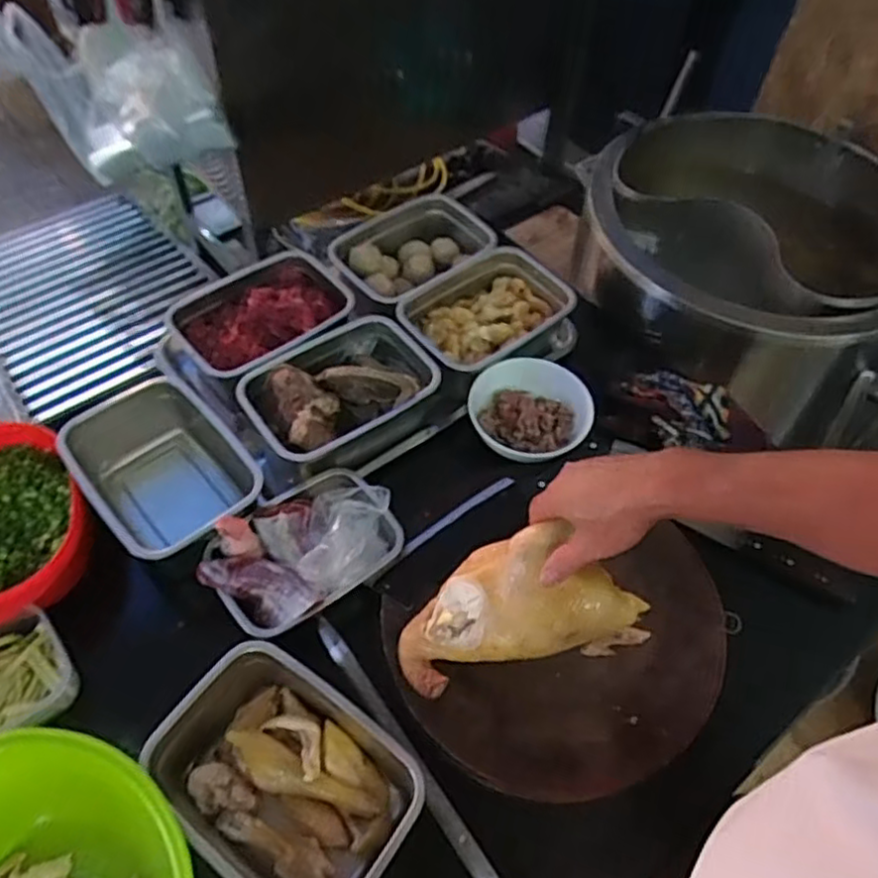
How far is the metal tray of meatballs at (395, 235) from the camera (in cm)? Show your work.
Edges: (358, 307), (486, 224)
Actual size ≈ 21.8 cm
Apparent size = √((486 − 358)² + (307 − 224)²) = 153 px
Focal length ≈ 680 px
Distance from the camera = focal length × actual size / apparent size = 680 × 21.8 / 153 = 96.9 cm
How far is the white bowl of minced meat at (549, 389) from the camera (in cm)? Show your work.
Edges: (467, 410), (595, 410)
Actual size ≈ 15.6 cm
Apparent size = 595 − 467 = 128 px
Distance from the camera = focal length × actual size / apparent size = 680 × 15.6 / 128 = 82.9 cm
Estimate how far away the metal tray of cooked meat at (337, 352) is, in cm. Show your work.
Edges: (264, 457), (425, 351)
Actual size ≈ 22.9 cm
Apparent size = √((425 − 264)² + (457 − 351)²) = 193 px
Distance from the camera = focal length × actual size / apparent size = 680 × 22.9 / 193 = 80.7 cm
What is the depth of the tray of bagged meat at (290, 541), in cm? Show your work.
Edges: (217, 596), (389, 493)
Actual size ≈ 21.0 cm
Apparent size = √((389 − 217)² + (596 − 493)²) = 200 px
Distance from the camera = focal length × actual size / apparent size = 680 × 21.0 / 200 = 71.4 cm
